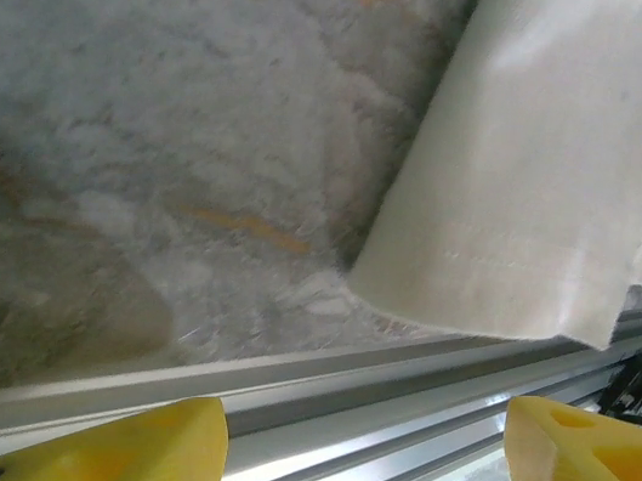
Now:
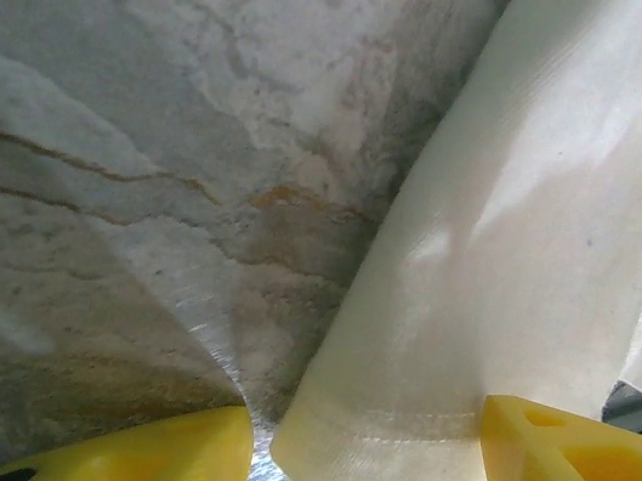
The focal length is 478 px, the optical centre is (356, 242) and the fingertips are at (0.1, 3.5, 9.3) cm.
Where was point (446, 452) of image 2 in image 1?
[514, 278]
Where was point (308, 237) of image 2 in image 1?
[396, 51]
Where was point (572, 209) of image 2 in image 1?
[613, 55]
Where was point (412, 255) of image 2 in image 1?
[489, 62]
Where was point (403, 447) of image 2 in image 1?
[478, 266]
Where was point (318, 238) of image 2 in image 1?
[403, 55]
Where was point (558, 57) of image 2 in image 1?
out of view
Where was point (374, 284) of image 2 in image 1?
[455, 99]
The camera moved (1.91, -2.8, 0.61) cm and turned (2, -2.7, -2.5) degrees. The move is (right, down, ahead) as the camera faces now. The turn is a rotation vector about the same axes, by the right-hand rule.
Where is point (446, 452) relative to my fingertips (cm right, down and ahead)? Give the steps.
Match in image 1: (514, 278)
Lens distortion: small
With the camera's turn undone = (514, 278) rotated by (-2, 2.7, 2.5) degrees = (538, 303)
Shift in y = 303 - 452 = -149 px
Pixels from centre = 303 - 242 = 61 px
Depth = (focal length × move down - pixels from centre × move ahead) / shift = (478 × (-2.8) - 61 × 0.61) / (-149) = (-1338.4 - 37.21) / (-149) = -1375.61 / (-149) = 9.2 cm
Right of the camera = (x - centre x) × depth / focal length = (446 - 356) × 9.2 / 478 = 1.7 cm
Down from the camera = (y - centre y) × depth / focal length = (452 - 242) × 9.2 / 478 = 4.0 cm
From the fingertips = (right, down, depth) - fingertips = (1.7, 4.0, 9.2) - (0.1, 3.5, 9.3) = (1.6, 0.5, -0.1) cm
Would closing now pinch that exact spot? yes
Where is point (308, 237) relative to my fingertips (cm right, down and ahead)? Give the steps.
Match in image 1: (396, 51)
Lens distortion: small
With the camera's turn undone = (396, 51) rotated by (-2, 2.7, 2.5) degrees = (426, 72)
Shift in y = 72 - 237 = -165 px
Pixels from centre = 72 - 242 = -170 px
Depth = (focal length × move down - pixels from centre × move ahead) / shift = (478 × (-2.8) - (-170) × 0.61) / (-165) = (-1338.4 - (-103.7)) / (-165) = -1234.7 / (-165) = 7.5 cm
Right of the camera = (x - centre x) × depth / focal length = (308 - 356) × 7.5 / 478 = -0.8 cm
Down from the camera = (y - centre y) × depth / focal length = (237 - 242) × 7.5 / 478 = -0.1 cm
From the fingertips = (right, down, depth) - fingertips = (-0.8, -0.1, 7.5) - (0.1, 3.5, 9.3) = (-0.9, -3.6, -1.8) cm
Would closing now pinch that exact spot? no
